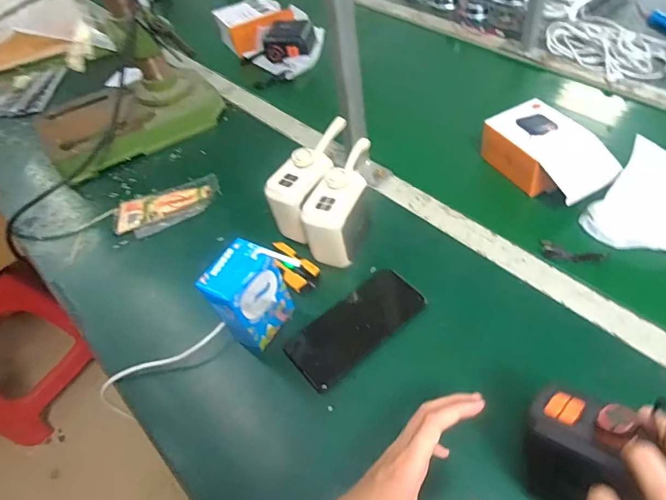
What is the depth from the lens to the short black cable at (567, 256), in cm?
51.3
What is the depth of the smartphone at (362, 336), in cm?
47.0
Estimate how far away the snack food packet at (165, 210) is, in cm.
61.5
